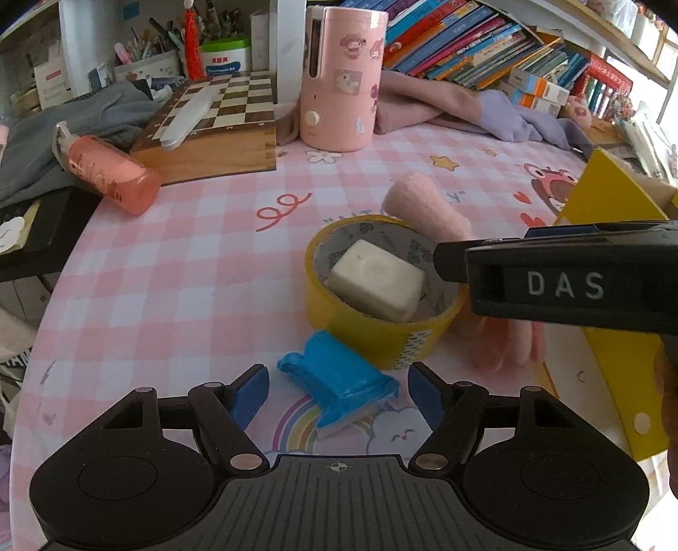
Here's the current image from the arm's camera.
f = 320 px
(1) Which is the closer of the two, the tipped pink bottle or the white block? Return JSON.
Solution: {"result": "white block"}
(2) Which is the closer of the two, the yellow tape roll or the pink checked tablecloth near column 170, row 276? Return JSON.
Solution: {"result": "yellow tape roll"}
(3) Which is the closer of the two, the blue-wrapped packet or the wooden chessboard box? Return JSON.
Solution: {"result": "blue-wrapped packet"}
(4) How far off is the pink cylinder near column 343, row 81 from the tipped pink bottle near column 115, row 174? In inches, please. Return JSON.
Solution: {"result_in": 8.9}
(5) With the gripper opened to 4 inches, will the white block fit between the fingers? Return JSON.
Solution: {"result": true}
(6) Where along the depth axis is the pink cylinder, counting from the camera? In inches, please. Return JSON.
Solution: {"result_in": 10.1}
